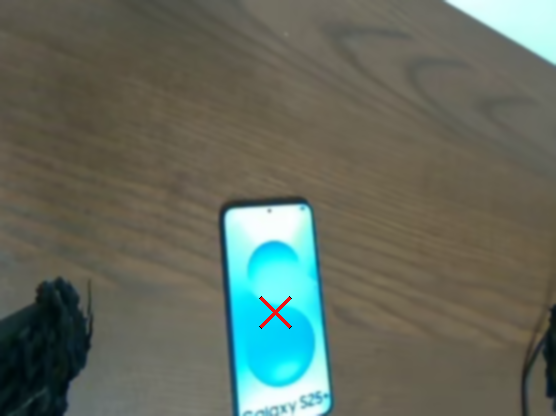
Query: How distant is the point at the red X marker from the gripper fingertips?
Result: Roughly 11.1in
